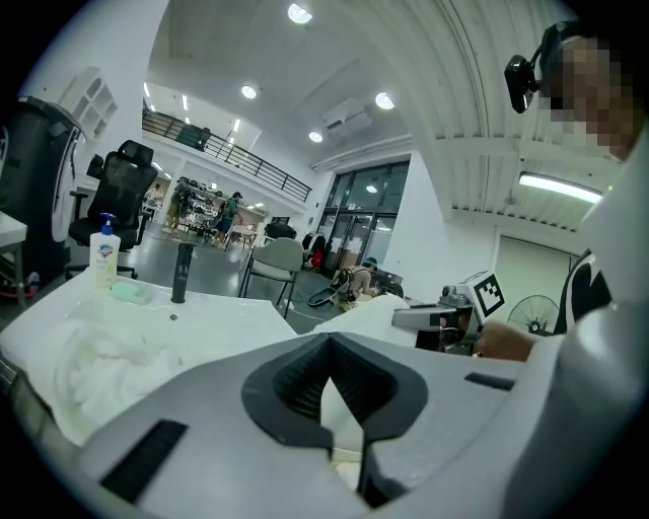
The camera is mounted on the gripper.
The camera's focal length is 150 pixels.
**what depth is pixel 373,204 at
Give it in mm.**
around 4931 mm

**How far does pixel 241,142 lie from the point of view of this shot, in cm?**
around 503.8 cm

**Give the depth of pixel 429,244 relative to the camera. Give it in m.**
around 3.097 m

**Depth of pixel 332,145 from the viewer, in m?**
around 5.761 m

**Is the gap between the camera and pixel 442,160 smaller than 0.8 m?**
no

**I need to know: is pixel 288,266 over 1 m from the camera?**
yes

